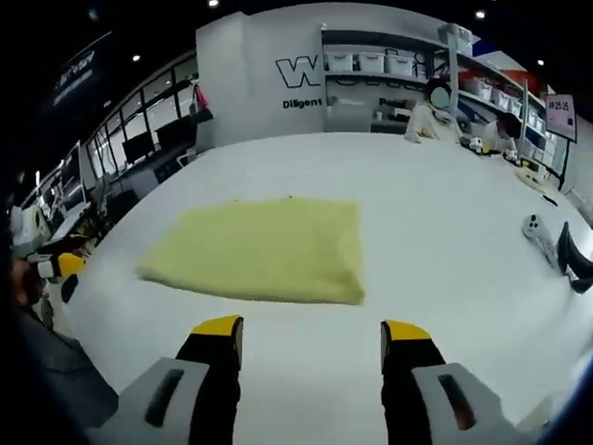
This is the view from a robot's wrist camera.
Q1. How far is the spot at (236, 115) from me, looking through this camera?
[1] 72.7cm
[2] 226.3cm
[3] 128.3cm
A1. [2] 226.3cm

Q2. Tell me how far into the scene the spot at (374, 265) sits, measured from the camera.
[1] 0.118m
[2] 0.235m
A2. [2] 0.235m

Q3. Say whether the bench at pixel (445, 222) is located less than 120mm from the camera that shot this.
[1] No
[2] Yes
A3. [1] No

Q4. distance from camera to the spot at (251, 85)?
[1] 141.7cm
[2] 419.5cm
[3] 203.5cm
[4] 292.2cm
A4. [3] 203.5cm

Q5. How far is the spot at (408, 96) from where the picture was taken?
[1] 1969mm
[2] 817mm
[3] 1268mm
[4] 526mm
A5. [1] 1969mm

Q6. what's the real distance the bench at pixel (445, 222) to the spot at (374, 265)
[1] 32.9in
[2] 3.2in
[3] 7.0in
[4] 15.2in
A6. [3] 7.0in

